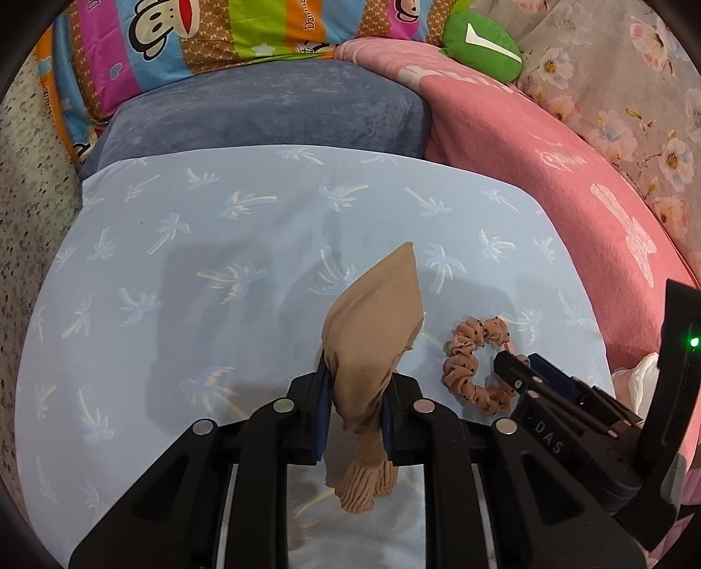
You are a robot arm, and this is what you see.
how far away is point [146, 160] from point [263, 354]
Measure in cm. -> 33.7
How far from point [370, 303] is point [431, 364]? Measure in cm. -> 9.8
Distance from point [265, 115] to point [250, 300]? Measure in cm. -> 36.5
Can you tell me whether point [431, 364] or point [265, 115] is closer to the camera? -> point [431, 364]
